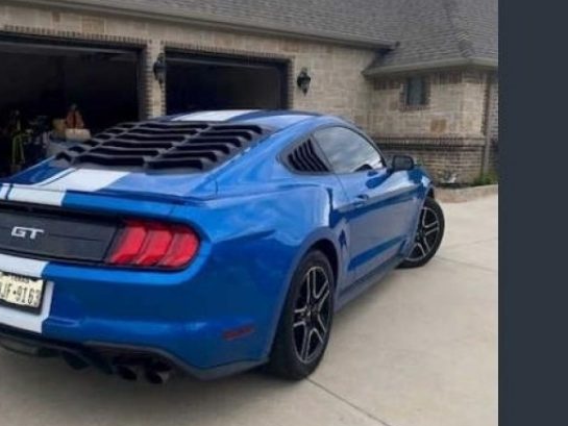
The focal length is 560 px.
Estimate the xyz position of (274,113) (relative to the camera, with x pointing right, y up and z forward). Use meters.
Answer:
(-0.07, 0.66, 3.80)

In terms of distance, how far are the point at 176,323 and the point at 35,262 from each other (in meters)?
0.67

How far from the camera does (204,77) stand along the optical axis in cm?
1734

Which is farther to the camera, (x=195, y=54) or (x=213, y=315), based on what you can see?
(x=195, y=54)

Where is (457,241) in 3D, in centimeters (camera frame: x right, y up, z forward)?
(203, -34, 698)

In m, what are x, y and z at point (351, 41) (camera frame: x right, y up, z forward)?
(1.44, 3.74, 12.79)

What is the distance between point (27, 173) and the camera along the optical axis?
9.39 ft

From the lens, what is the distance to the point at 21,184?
2578 mm

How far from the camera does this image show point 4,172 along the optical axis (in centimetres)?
1351

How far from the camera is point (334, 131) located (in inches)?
150

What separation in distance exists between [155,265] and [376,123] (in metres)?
12.1

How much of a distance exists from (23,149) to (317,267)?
37.5ft

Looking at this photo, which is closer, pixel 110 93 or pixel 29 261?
pixel 29 261

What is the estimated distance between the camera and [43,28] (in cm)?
829

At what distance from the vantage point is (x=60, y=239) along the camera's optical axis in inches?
90.9

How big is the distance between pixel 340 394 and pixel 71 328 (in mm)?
1433

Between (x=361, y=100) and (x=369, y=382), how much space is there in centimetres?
1107

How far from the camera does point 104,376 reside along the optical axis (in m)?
2.88

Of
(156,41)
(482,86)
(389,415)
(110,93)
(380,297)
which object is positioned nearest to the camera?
(389,415)

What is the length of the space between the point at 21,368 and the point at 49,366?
0.15 meters

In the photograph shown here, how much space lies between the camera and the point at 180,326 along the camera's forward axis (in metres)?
2.20

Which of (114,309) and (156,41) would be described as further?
(156,41)

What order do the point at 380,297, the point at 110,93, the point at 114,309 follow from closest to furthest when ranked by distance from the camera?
the point at 114,309 < the point at 380,297 < the point at 110,93
